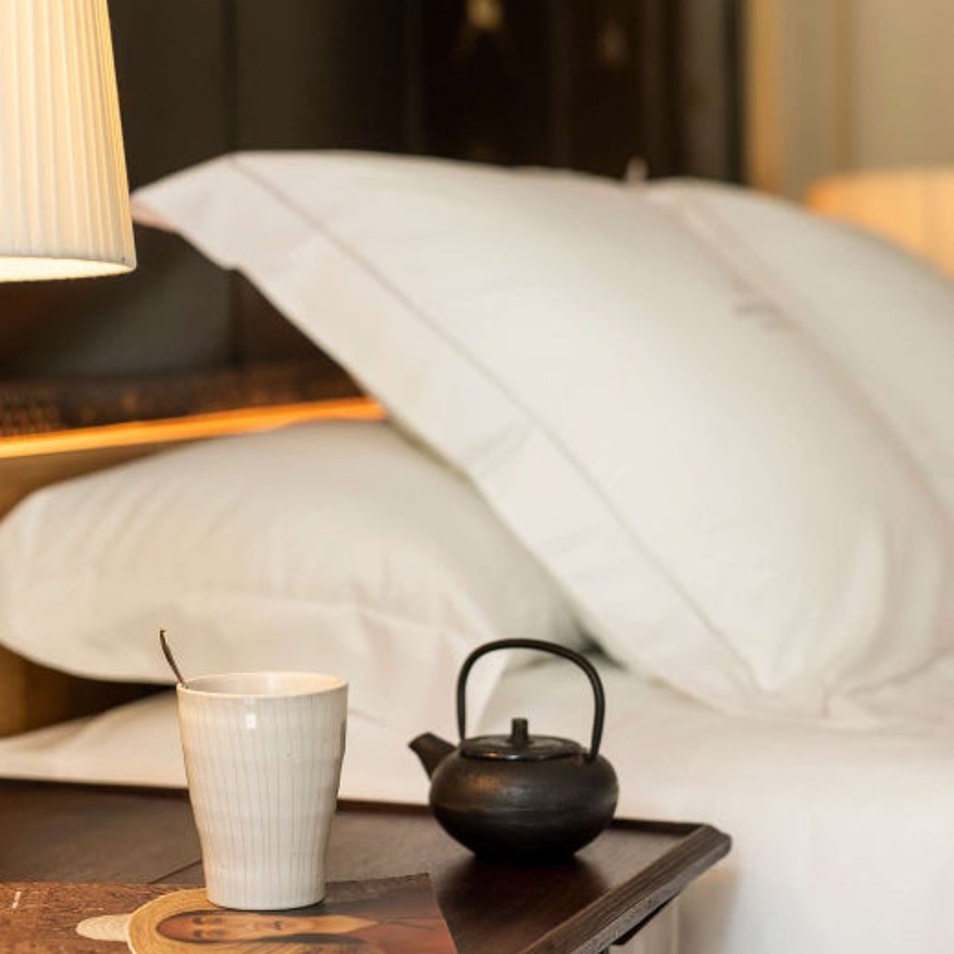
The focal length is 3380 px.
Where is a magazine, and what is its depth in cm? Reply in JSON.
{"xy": [179, 945], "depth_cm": 164.2}
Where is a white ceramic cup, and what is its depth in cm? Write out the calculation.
Position in the image: (263, 782)
Endpoints: (261, 670), (263, 908)
Size in the image = √((263 − 261)² + (908 − 670)²) = 238 px
True size ≈ 12.0 cm
Depth = focal length × true size ÷ size in the image = 3380 × 12.0 ÷ 238 = 170.4 cm
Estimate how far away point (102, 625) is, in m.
2.21
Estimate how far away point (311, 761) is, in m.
1.69
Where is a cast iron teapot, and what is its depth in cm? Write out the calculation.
Position in the image: (519, 780)
Endpoints: (458, 677), (581, 842)
Size in the image = √((581 − 458)² + (842 − 677)²) = 206 px
True size ≈ 11.1 cm
Depth = focal length × true size ÷ size in the image = 3380 × 11.1 ÷ 206 = 182.1 cm
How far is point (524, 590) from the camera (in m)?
2.20
